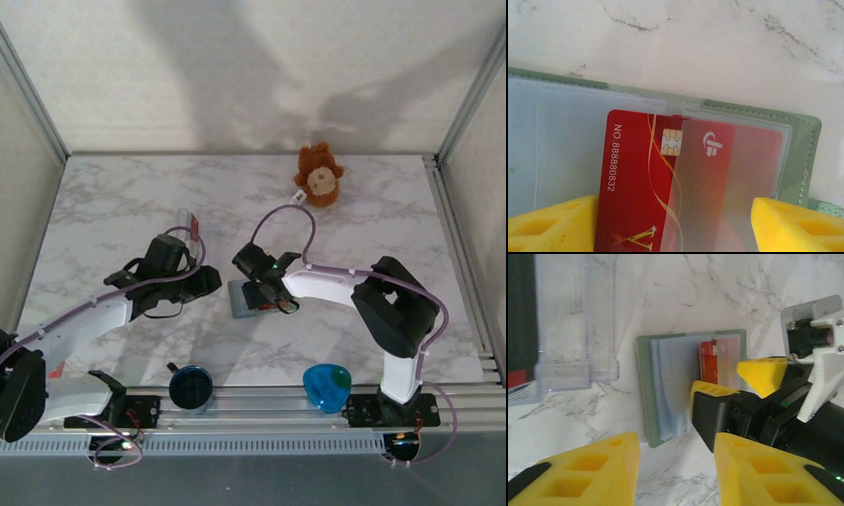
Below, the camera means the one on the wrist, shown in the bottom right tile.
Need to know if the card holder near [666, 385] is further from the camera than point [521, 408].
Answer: yep
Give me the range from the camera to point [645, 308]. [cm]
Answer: about 18.1 cm
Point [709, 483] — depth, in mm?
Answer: about 265 mm
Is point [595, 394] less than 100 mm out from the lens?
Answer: nope
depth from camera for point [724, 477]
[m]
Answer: about 0.078 m
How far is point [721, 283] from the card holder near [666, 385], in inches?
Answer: about 5.4 in
